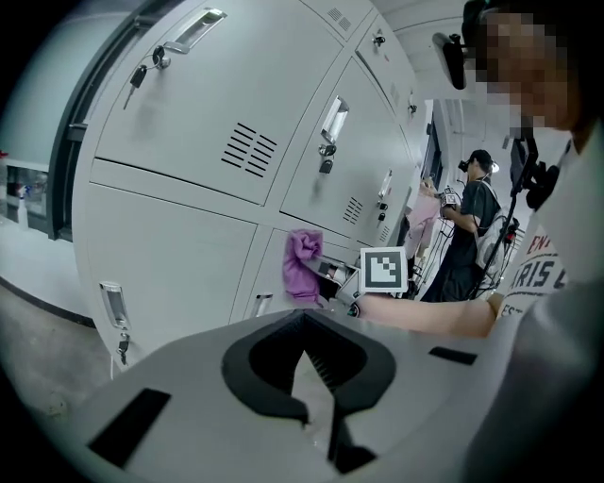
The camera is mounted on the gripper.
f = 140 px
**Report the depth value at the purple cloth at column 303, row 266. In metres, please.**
approx. 0.292m

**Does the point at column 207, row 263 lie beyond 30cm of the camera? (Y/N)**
N

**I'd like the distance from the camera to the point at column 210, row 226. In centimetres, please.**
approx. 18.9cm

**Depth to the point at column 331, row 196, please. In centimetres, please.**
approx. 30.8cm

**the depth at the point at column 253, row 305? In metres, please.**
approx. 0.293m

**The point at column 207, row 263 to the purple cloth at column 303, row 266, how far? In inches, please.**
approx. 7.1in

